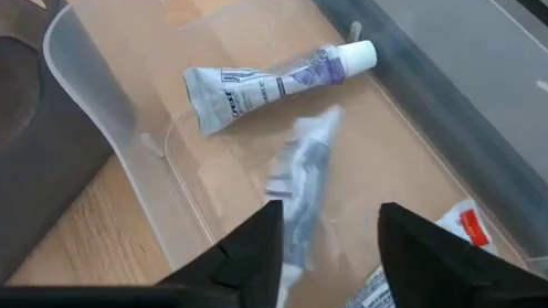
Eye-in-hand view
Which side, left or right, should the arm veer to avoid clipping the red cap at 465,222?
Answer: Left.
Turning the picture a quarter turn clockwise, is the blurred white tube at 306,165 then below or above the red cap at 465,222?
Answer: Above.
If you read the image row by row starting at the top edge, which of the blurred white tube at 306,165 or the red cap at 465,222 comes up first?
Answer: The blurred white tube.
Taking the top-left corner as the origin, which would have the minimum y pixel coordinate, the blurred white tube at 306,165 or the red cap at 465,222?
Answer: The blurred white tube.
